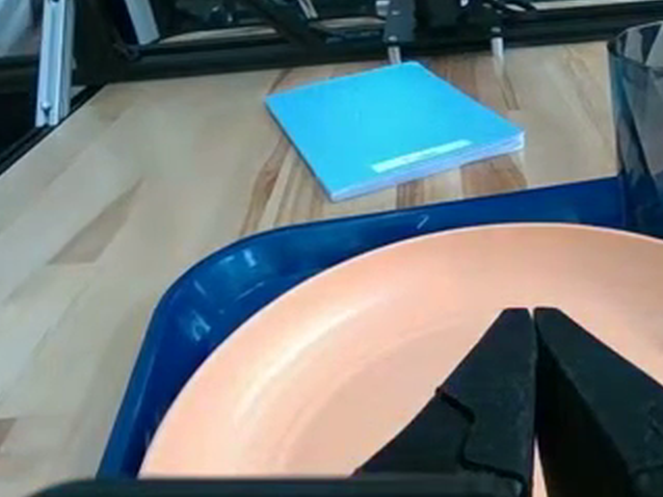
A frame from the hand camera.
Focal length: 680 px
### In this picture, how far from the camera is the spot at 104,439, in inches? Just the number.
12.6

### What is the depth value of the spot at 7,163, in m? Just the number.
0.616

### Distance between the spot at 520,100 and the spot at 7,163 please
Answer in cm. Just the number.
43.1

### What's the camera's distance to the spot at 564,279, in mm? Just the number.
326

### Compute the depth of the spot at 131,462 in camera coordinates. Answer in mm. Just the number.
286

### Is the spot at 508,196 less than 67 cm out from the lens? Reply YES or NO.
YES

